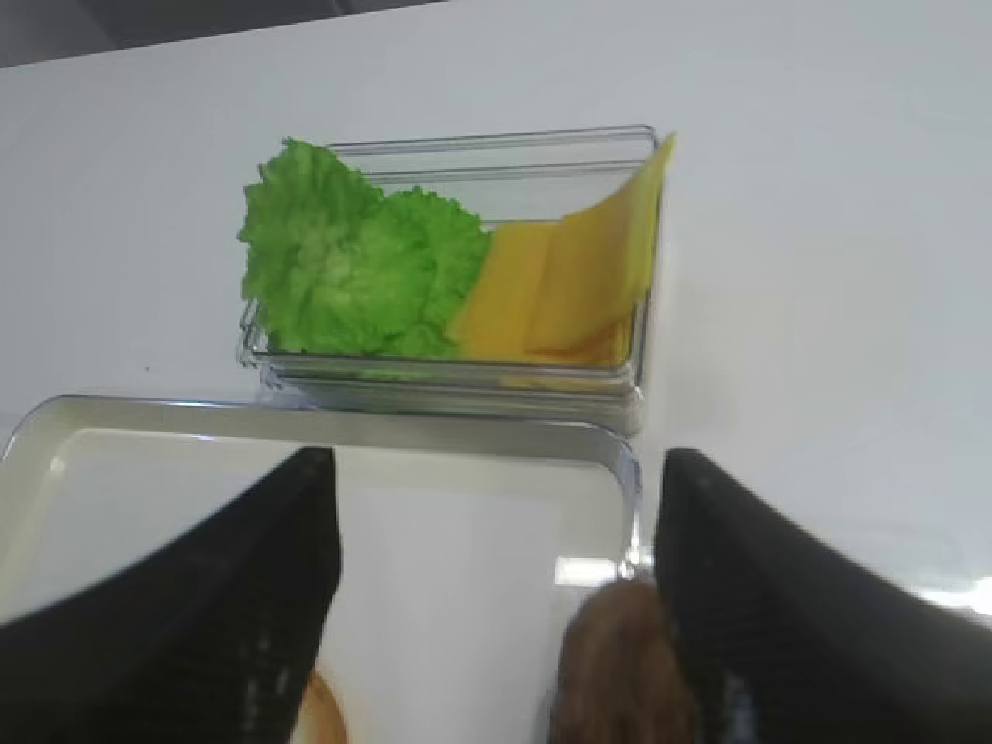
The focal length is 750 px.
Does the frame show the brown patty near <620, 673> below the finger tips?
Yes
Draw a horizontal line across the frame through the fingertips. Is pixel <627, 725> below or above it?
Below
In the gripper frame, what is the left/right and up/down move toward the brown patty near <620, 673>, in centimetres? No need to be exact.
Right by 4 centimetres / down by 12 centimetres
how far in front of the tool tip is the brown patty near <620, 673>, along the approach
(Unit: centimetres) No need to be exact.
9 centimetres
